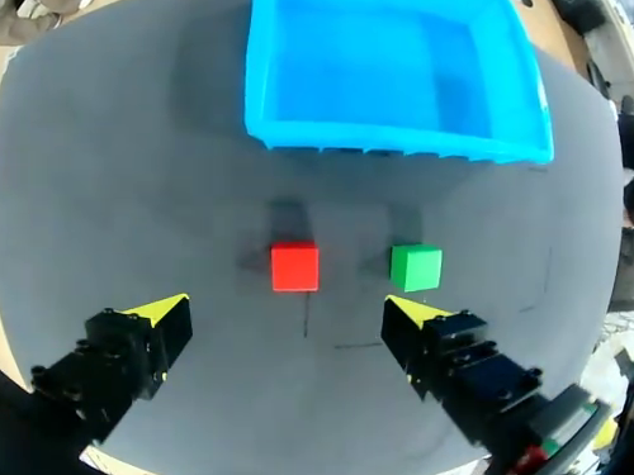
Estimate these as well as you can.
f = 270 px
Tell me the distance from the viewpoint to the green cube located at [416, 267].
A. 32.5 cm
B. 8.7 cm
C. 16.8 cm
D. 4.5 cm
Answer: C
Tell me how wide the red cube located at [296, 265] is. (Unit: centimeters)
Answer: 3.1 cm
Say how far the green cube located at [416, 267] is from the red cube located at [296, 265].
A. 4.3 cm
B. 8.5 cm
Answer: B
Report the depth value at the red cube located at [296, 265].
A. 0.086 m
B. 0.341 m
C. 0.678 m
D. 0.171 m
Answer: D
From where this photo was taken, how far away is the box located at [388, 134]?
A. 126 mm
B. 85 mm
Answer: A
